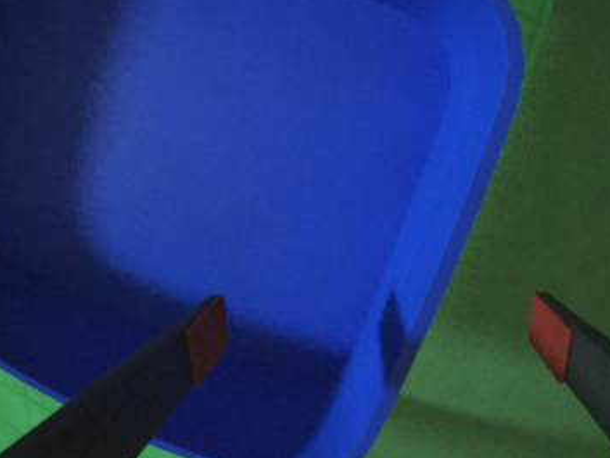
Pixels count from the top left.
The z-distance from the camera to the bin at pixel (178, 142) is 19.9cm.
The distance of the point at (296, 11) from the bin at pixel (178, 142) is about 8.1cm.
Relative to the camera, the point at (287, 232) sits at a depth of 20.5cm.
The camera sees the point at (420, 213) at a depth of 16.8cm.
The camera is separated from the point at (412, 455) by 102.1cm.
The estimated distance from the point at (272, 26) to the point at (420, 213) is 10.6cm.
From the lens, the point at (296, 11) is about 17.8cm away.
